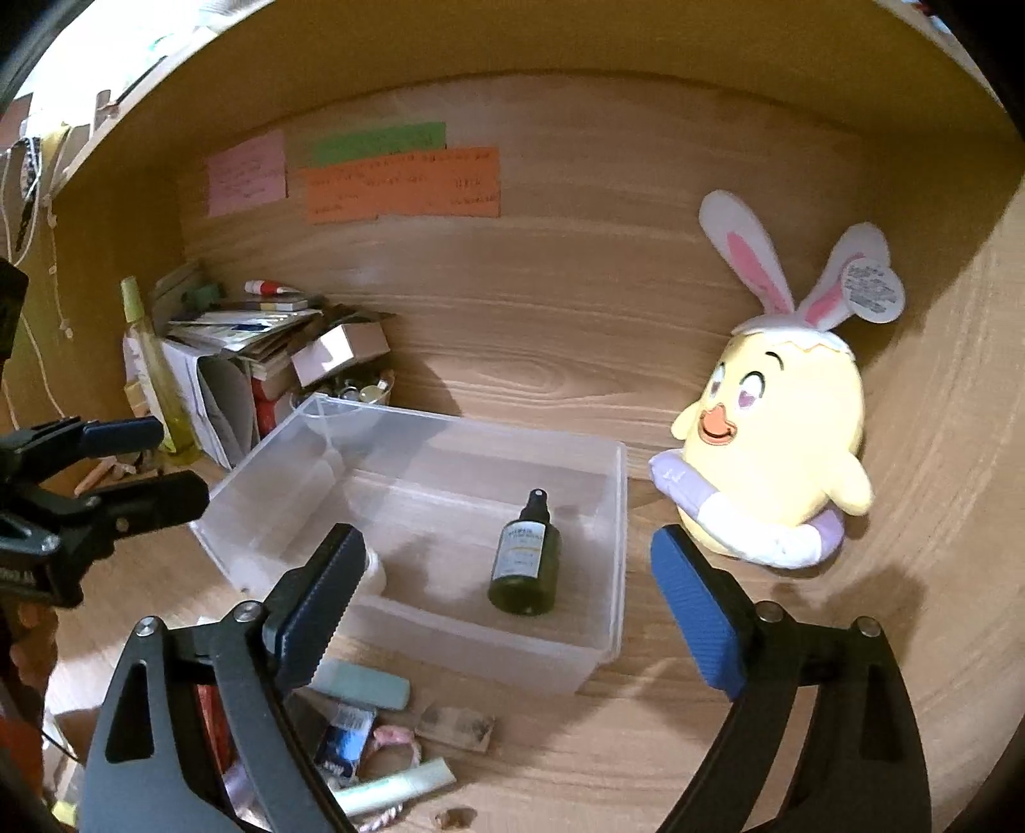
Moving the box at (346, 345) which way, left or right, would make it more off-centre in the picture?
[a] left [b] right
a
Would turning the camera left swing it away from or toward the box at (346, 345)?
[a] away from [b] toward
b
